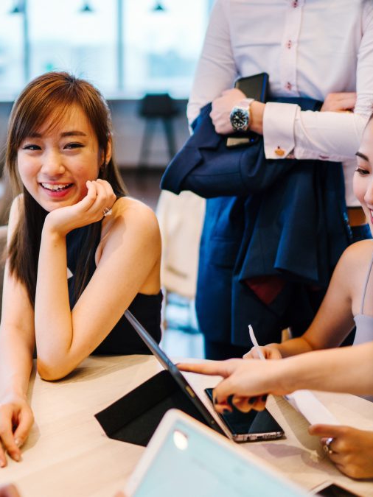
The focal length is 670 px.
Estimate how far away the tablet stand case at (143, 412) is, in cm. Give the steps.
Edges: (107, 436), (180, 388)
True size ~ 17.6 cm
Apparent size = sqrt((180 - 107)**2 + (436 - 388)**2) = 87 px
Depth = focal length * true size / apparent size = 670 * 17.6 / 87 = 135.5 cm
